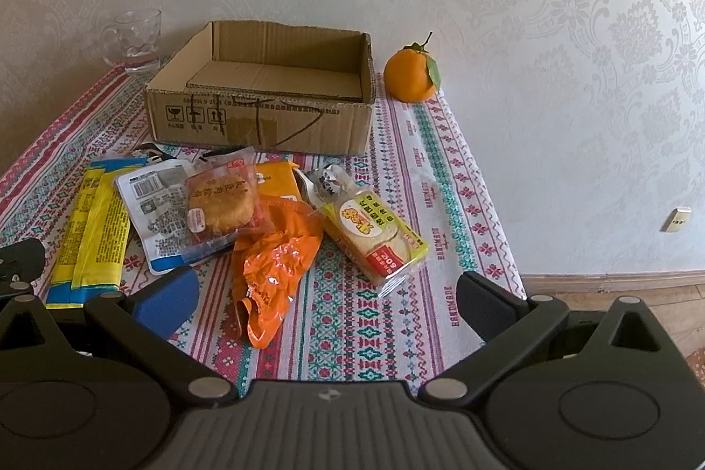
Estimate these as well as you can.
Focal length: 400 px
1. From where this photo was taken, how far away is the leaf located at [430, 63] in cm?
55.9cm.
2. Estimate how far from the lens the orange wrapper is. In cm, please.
29.1cm.
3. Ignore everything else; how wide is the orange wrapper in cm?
5.7cm.
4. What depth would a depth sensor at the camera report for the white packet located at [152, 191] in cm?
34.2cm.
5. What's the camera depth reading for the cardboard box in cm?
63.0cm.
